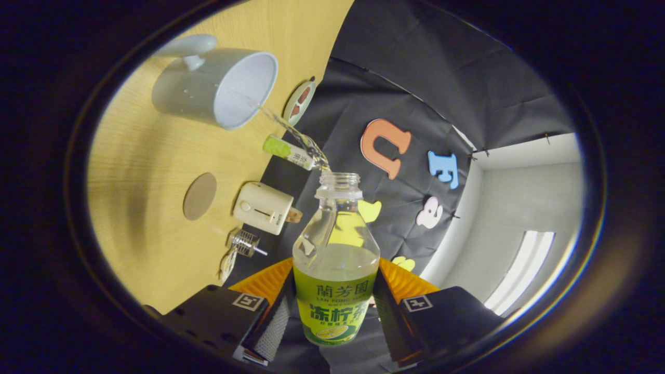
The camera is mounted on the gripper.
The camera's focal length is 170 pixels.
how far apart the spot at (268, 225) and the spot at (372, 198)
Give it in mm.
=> 575 mm.
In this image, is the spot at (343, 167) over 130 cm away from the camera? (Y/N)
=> N.
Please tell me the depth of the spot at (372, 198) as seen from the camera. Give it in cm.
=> 88.6 cm.
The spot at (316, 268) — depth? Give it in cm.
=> 9.6 cm.
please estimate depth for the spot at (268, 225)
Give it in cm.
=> 48.4 cm.
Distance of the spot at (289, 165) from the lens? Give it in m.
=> 0.725 m.
